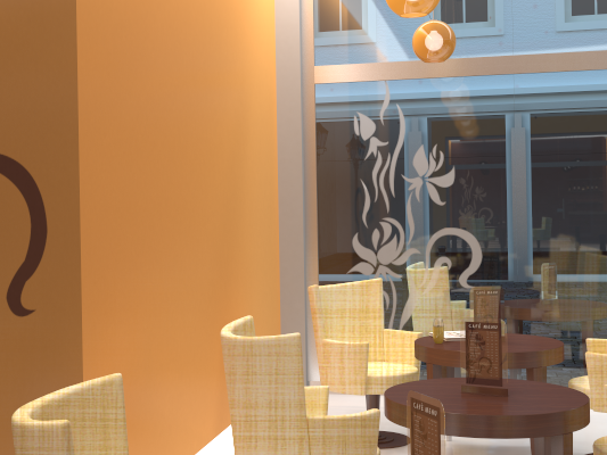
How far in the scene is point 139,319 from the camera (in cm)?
491

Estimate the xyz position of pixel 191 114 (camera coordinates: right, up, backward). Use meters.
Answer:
(-0.65, 0.66, -5.82)

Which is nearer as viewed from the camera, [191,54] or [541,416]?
[541,416]

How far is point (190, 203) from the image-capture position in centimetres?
577

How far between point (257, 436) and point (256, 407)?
0.40 ft

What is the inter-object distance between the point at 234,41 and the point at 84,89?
2.67 meters

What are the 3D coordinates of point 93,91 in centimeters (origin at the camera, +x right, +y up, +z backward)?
(-92, 60, -436)

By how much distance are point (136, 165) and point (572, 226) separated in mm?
4095

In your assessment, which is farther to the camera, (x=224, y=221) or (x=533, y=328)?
(x=533, y=328)

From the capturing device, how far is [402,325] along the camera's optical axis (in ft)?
26.5

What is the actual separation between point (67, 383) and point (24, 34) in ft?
4.63

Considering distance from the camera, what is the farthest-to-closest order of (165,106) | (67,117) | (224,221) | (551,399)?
(224,221), (165,106), (551,399), (67,117)

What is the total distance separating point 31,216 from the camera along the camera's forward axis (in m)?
3.75

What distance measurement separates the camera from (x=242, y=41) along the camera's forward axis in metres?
7.02

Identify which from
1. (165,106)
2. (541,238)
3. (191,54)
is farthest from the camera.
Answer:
(541,238)

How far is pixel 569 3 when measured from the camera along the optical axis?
7781 mm

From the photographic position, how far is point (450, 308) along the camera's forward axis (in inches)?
315

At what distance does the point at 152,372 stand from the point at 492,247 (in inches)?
144

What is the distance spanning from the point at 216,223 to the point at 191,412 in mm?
1226

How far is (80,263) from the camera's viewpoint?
13.8 feet

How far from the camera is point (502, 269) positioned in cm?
793

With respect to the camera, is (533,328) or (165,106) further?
(533,328)

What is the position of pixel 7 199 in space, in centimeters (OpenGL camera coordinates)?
(-106, 10, -356)
